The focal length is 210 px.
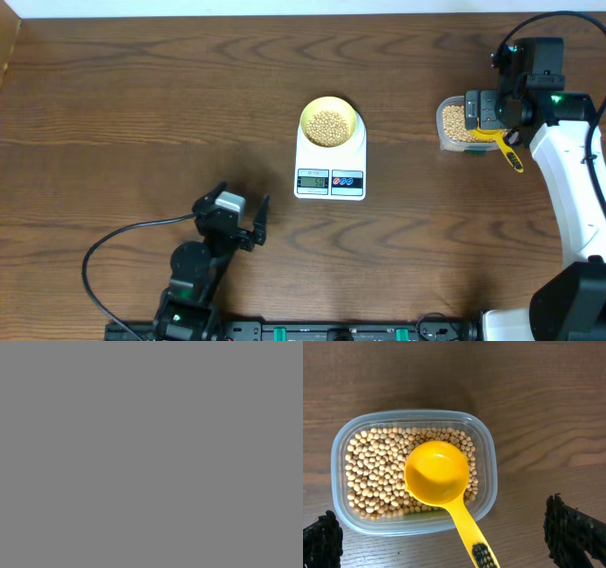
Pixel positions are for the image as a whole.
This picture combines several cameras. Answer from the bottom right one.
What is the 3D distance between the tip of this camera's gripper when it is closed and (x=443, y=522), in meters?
0.117

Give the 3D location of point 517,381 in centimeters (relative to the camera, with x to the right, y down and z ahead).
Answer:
(9.4, -11.1, 31.7)

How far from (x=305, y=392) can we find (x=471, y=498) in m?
0.241

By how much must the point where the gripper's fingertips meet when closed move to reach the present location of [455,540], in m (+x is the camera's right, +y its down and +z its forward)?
(0.011, 0.081, 0.180)

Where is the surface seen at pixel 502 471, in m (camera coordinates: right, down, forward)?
(0.068, 0.024, 0.299)

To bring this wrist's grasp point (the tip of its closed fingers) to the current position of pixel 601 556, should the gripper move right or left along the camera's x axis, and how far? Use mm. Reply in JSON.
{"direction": "right", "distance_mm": 53}

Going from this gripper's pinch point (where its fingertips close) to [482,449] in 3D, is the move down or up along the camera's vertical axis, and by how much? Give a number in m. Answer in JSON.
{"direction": "up", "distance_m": 0.039}

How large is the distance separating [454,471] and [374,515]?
9.1cm

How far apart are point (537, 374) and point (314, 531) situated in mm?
346

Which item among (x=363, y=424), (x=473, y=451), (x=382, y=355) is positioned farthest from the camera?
(x=382, y=355)

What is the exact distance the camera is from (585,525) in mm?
73

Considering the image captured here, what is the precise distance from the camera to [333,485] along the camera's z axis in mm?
177

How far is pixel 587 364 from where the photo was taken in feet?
1.160

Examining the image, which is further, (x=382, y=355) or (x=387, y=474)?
(x=382, y=355)

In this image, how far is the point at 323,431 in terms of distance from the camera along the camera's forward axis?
24.0 cm

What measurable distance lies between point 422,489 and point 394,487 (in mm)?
32

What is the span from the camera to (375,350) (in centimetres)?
26.4

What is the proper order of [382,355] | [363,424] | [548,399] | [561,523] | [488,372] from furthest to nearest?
[548,399] > [488,372] > [382,355] > [363,424] > [561,523]

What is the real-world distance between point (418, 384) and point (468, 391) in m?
0.071

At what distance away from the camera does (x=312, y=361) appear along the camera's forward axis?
0.242 metres

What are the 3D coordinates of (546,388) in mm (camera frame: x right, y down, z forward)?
(141, -102, 329)

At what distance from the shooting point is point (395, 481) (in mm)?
212

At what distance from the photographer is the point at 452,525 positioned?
208 mm

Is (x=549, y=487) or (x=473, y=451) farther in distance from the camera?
(x=549, y=487)

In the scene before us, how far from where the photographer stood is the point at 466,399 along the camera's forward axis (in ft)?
0.960

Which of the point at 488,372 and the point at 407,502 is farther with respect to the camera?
the point at 488,372

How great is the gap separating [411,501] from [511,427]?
18.4 centimetres
